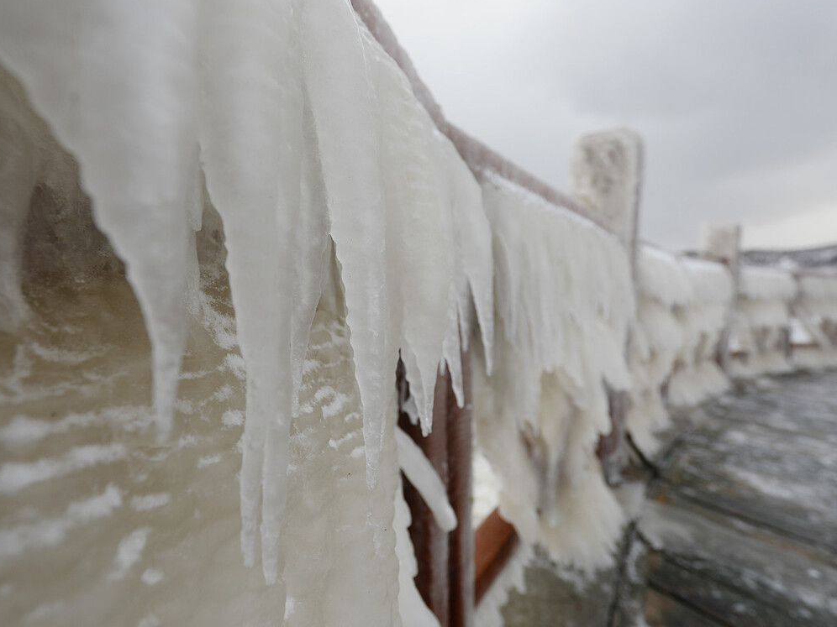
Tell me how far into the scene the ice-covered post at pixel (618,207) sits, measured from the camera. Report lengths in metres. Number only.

1.389

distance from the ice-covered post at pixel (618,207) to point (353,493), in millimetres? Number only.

1310

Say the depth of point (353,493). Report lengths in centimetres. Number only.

48.1

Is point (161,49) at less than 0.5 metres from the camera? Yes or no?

yes

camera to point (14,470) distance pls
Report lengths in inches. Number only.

12.9

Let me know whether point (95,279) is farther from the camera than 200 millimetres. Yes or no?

yes

